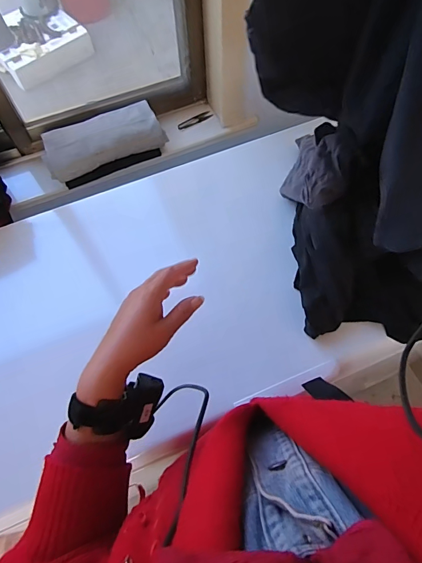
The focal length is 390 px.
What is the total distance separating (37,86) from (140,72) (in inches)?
26.12

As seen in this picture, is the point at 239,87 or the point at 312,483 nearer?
the point at 312,483

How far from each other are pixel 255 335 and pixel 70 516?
1412mm

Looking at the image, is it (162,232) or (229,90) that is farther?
(162,232)

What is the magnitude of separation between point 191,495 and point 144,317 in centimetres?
19.6

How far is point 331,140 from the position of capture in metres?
0.666

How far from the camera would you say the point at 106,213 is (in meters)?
1.343

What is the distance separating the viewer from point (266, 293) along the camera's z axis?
5.735 feet

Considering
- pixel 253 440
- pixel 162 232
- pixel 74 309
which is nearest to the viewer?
pixel 253 440

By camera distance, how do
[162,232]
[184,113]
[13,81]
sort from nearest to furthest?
[184,113], [162,232], [13,81]

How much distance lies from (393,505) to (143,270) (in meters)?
1.378

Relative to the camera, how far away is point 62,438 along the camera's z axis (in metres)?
0.395

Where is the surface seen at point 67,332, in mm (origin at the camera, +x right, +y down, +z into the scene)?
(-476, 170, 1286)

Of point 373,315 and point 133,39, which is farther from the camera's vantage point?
point 133,39

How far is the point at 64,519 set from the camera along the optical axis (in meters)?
0.367

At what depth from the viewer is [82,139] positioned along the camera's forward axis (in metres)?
0.889

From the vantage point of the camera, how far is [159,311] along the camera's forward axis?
437mm

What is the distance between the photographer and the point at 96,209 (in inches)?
51.49

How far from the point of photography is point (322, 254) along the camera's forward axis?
67.7 cm

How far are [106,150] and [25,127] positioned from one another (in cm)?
20.3

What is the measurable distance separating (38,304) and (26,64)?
1.933 metres

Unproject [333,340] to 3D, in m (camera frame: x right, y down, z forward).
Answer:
(0.219, 0.105, 0.696)

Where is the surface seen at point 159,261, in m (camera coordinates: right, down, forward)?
(-0.205, -0.079, 1.549)
